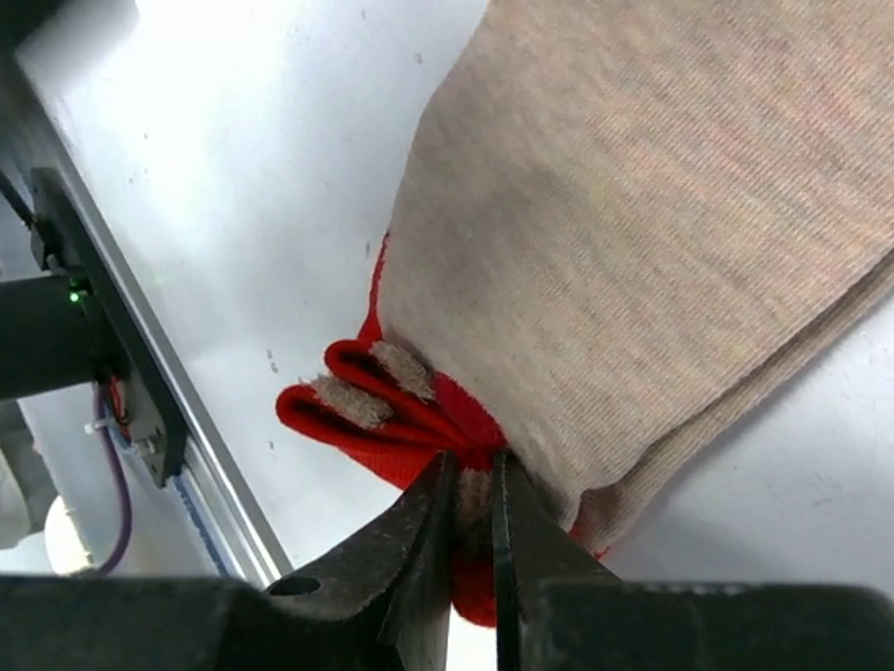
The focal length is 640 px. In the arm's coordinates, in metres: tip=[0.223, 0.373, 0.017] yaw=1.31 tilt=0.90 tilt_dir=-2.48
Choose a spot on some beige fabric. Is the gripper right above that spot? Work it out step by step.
Beige fabric: at (658, 196)
Spot straight below the gripper: (500, 456)
Gap right in the image ≈ 0.043 m
Gap up in the image ≈ 0.063 m
Image right, in the arm's axes = (cos(yaw), sin(yaw)) = (cos(1.31), sin(1.31)) = (0.258, 0.966)
Image up, in the arm's axes = (-sin(yaw), cos(yaw)) = (-0.966, 0.258)
Move = gap right × image right + gap up × image up = 0.043 × (0.258, 0.966) + 0.063 × (-0.966, 0.258) = (-0.050, 0.058) m
Goal = tip + move = (0.223, 0.373) + (-0.050, 0.058) = (0.173, 0.431) m
Length of the move = √((-0.050)² + 0.058²) = 0.077 m
Lined up (within 0.02 m)? 0.077 ≥ 0.02, so no
